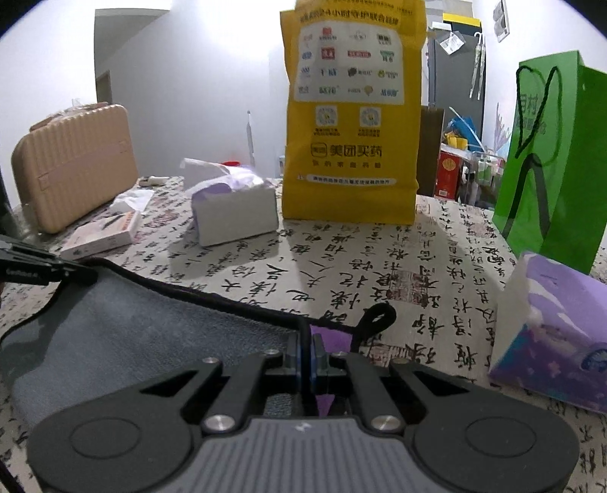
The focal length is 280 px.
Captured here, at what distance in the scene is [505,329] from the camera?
0.159 metres

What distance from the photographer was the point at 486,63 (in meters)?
1.593

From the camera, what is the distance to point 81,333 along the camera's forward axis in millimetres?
172

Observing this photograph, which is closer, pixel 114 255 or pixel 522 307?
pixel 522 307

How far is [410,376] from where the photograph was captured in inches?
2.96

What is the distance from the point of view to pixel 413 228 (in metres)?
0.346

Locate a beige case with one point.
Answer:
(72, 162)

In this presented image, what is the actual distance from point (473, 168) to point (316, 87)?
1681 millimetres

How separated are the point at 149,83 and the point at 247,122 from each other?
5.331ft

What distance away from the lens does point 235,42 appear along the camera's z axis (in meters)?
2.015

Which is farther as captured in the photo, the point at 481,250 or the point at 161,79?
the point at 161,79

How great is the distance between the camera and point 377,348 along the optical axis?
191mm

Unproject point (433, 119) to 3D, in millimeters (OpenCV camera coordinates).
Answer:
(450, -543, 808)

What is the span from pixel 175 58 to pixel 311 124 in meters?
3.369

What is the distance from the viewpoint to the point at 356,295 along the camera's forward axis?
0.240 meters

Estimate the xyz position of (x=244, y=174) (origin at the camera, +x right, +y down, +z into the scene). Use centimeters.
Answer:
(-7.5, -12.4, 33.1)

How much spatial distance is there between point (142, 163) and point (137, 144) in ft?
0.918

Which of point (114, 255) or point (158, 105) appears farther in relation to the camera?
point (158, 105)
